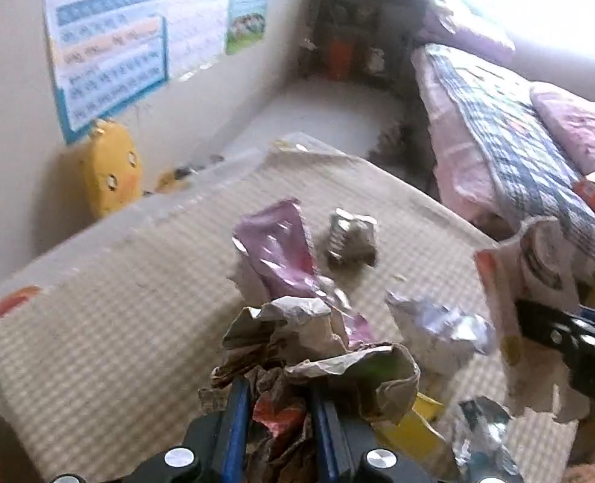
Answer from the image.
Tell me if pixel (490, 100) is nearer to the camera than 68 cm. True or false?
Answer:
False
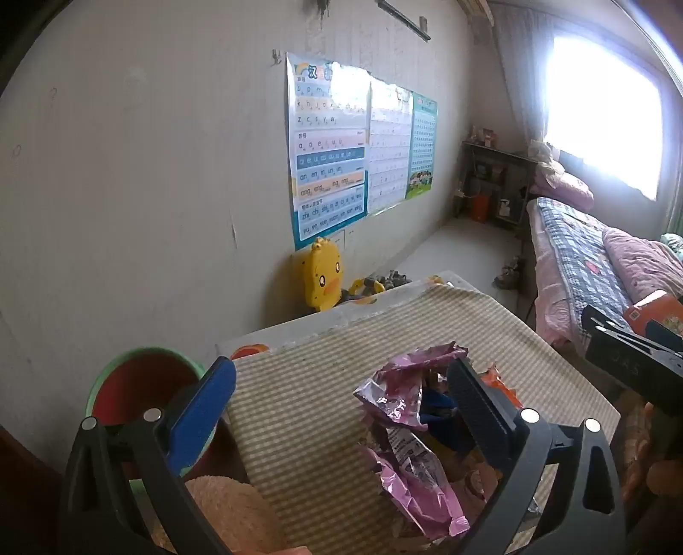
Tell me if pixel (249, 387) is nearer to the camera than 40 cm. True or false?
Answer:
True
